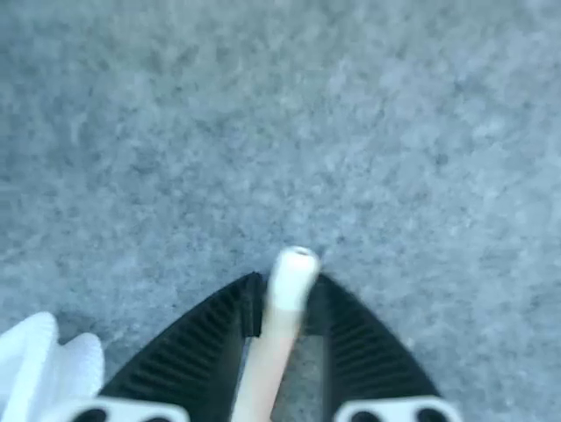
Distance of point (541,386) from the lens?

12.0cm

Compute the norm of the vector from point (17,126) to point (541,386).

17.4cm

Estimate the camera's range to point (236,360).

10.7cm

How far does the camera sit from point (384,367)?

8.8cm

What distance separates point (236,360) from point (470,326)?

6.9cm

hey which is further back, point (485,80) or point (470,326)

point (470,326)

